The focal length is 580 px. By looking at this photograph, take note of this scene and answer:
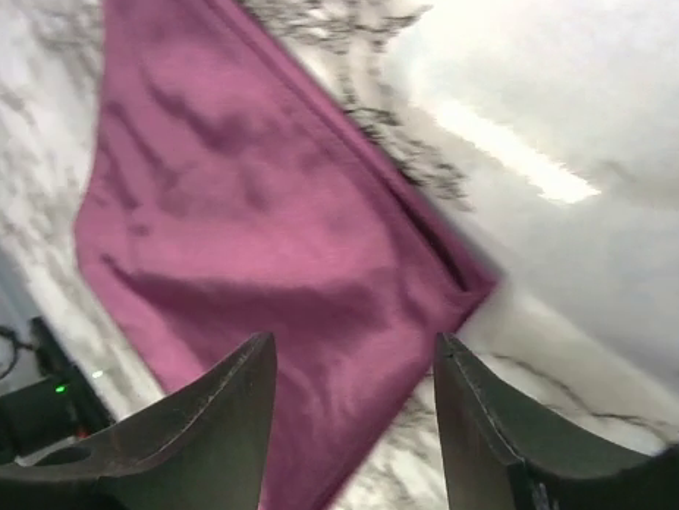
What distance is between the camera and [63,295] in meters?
0.525

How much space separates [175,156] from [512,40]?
182 millimetres

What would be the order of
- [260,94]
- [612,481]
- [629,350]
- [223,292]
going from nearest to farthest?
1. [612,481]
2. [629,350]
3. [260,94]
4. [223,292]

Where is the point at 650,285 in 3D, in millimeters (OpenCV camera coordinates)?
(76, 7, 135)

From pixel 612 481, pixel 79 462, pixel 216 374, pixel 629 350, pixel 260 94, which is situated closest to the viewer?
pixel 612 481

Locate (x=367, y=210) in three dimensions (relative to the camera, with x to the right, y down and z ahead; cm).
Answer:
(1.0, -1.5, 19.6)

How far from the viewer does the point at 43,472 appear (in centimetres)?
6.4

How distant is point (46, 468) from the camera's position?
0.227ft

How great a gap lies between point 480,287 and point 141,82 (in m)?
0.212

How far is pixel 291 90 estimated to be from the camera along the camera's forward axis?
0.207 meters

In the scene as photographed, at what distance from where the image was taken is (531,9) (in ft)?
0.455

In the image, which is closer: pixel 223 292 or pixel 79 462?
pixel 79 462

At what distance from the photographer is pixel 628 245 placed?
136 mm

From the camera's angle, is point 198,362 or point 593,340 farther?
point 198,362

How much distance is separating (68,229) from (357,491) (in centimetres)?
32.2

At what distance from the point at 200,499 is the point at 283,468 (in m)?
0.211

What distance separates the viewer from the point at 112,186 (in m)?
0.339

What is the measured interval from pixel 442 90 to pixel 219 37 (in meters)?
0.114

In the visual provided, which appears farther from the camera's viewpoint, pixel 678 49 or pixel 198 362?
pixel 198 362

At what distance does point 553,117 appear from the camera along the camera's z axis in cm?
14.2

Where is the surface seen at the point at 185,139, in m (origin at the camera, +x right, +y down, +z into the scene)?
(-0.070, -0.053, 0.271)

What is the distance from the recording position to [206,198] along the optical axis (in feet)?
0.888

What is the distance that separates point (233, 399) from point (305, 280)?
12.8 cm
